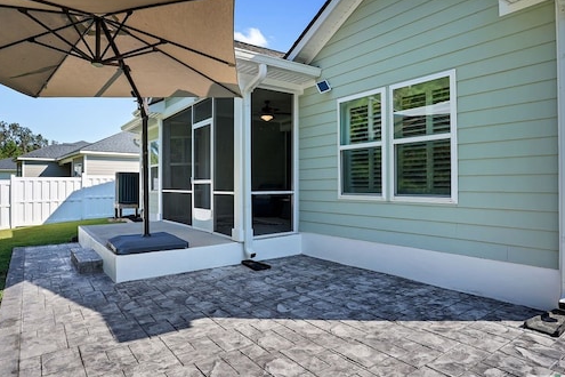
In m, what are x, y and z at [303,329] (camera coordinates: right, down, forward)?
(0.18, 1.23, 3.13)

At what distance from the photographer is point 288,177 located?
661 cm

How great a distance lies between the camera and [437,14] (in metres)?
4.32

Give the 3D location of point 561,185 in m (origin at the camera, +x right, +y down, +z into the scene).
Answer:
(2.56, -0.03, 3.26)

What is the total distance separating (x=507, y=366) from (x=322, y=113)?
4.31 metres

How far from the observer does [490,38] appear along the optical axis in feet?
12.5

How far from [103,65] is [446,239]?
4.38 m

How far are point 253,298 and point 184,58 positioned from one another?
9.26 feet

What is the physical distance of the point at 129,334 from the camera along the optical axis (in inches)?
121

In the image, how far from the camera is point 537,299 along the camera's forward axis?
3.52 metres

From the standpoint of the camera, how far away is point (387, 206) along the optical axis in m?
4.91

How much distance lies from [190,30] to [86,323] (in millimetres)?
2886

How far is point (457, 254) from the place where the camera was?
4.16m

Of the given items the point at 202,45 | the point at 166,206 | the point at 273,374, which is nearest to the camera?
the point at 273,374

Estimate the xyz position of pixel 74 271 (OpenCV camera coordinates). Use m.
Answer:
(-3.06, 1.22, 5.30)

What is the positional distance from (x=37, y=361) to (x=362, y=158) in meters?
4.32

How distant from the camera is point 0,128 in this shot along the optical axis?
51702 mm

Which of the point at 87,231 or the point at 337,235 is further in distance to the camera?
the point at 87,231

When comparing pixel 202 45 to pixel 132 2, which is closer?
pixel 132 2

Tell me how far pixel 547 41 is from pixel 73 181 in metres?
14.4

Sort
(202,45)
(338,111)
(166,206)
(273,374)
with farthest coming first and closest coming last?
(166,206) > (338,111) > (202,45) > (273,374)

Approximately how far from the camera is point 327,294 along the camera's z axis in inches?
161

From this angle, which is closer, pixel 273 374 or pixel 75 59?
pixel 273 374
